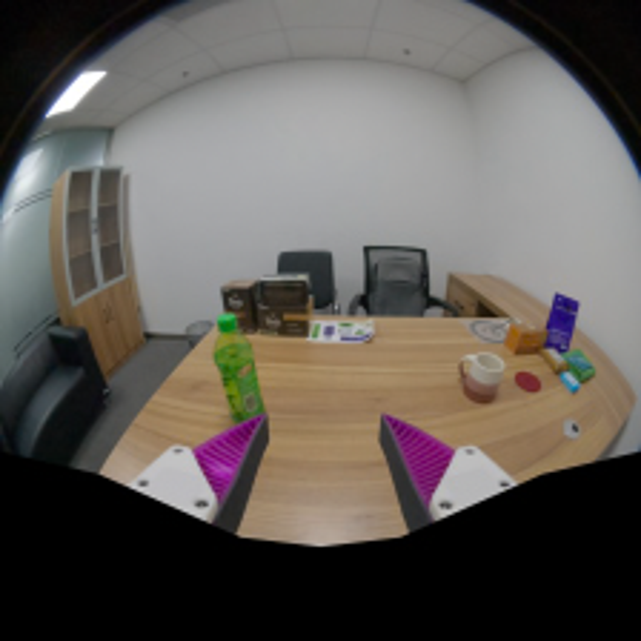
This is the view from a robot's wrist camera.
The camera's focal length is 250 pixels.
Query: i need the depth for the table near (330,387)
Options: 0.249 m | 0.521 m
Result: 0.521 m
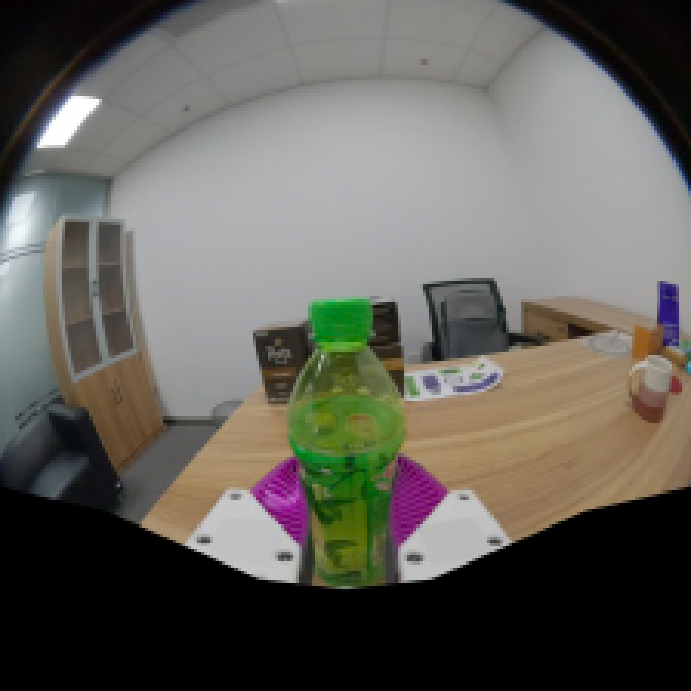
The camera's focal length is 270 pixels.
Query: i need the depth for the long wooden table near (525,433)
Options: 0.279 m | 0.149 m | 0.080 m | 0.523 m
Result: 0.279 m
